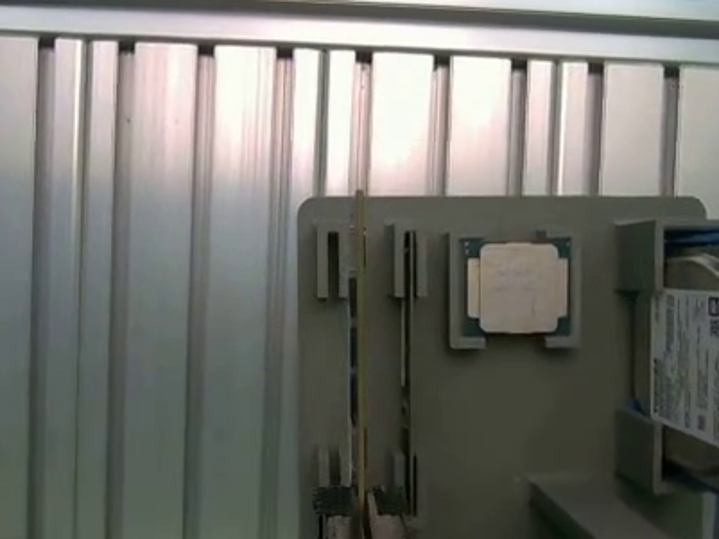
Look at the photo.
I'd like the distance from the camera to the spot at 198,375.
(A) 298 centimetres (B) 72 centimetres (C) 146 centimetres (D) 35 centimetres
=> D
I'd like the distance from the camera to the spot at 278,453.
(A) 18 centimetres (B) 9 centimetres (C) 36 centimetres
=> C
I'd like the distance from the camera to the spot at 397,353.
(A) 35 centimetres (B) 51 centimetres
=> A
